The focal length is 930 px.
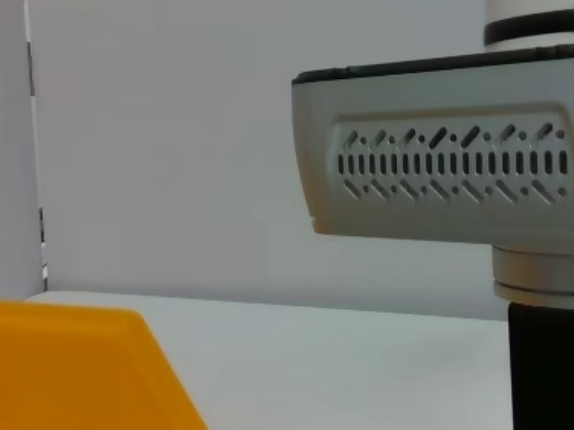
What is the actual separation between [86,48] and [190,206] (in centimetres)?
15.3

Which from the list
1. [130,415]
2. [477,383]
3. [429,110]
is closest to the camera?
[429,110]

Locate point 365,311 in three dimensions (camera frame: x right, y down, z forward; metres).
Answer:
(0.062, 0.076, 0.732)

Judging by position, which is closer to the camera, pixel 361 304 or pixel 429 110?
pixel 429 110

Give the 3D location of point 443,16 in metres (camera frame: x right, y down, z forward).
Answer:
(0.115, -0.146, 0.686)

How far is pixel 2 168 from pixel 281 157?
219mm

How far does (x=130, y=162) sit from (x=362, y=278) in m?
0.212

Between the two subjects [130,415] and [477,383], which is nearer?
[130,415]

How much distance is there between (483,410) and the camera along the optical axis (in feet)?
1.874

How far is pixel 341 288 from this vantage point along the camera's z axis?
75.3 centimetres

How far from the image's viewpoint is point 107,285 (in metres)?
0.795

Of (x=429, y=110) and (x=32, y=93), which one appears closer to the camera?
(x=429, y=110)

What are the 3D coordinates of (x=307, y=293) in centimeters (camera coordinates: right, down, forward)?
(1.7, 6.4, 76.0)

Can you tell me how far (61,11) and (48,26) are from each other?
0.018 m

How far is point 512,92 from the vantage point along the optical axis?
0.744 feet

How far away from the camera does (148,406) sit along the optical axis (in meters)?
0.395

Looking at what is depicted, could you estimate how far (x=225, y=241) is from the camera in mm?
763

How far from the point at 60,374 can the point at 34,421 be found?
2.6 cm

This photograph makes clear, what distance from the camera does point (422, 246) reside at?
2.405ft

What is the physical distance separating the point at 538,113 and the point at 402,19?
0.483m

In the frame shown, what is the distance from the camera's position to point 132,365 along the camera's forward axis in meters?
0.393

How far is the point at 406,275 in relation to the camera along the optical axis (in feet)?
2.427

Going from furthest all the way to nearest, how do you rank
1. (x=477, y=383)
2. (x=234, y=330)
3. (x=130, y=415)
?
(x=234, y=330), (x=477, y=383), (x=130, y=415)
